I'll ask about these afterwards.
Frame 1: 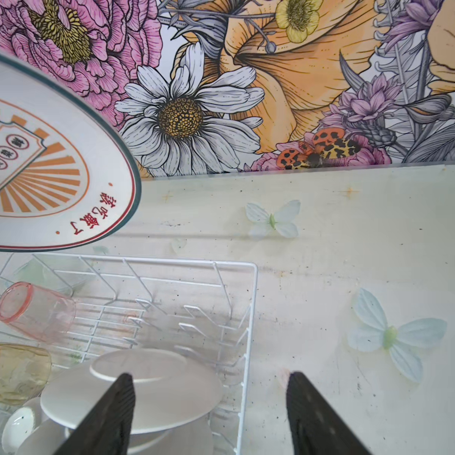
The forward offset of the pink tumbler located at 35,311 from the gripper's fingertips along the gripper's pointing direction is two hundred sixty millimetres.
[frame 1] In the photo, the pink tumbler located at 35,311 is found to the left of the gripper.
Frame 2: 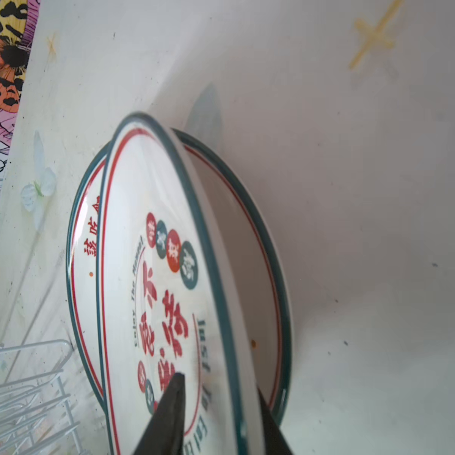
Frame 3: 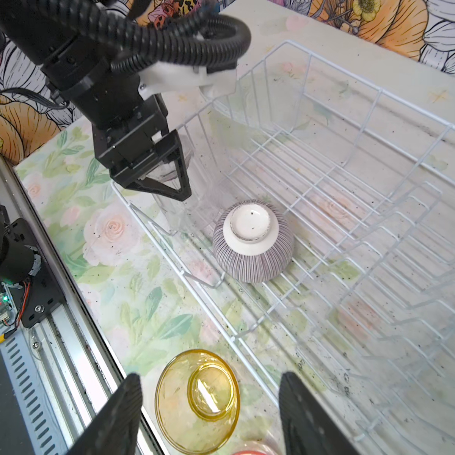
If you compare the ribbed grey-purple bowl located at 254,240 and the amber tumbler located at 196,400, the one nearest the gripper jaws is the ribbed grey-purple bowl.
